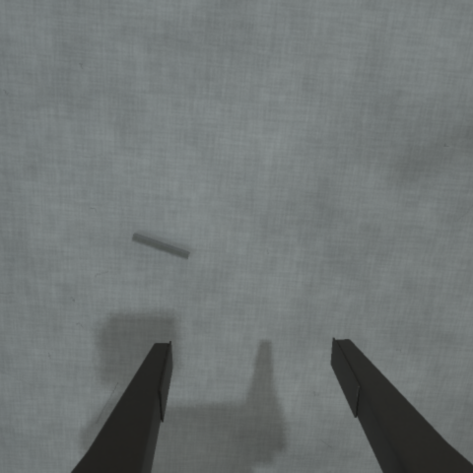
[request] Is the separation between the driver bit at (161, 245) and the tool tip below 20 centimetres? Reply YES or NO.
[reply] YES
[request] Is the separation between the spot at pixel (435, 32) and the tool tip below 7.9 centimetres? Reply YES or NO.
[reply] NO
